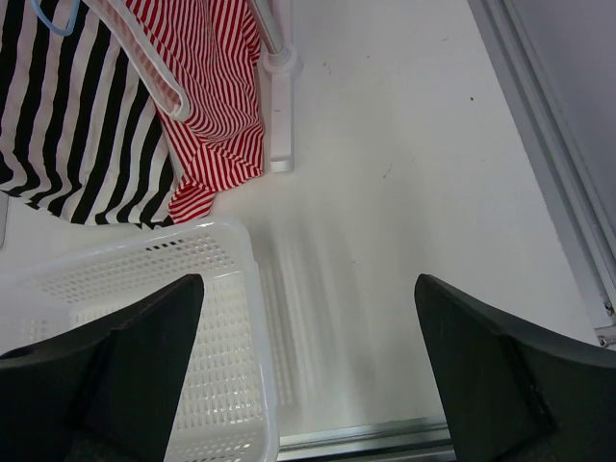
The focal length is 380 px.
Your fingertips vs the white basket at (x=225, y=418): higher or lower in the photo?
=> The fingertips are higher in the photo.
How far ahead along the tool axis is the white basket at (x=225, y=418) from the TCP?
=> I'd say 4.1 cm.
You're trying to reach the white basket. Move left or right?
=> Pretty sure it's left.
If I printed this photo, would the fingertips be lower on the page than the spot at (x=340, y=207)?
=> Yes.
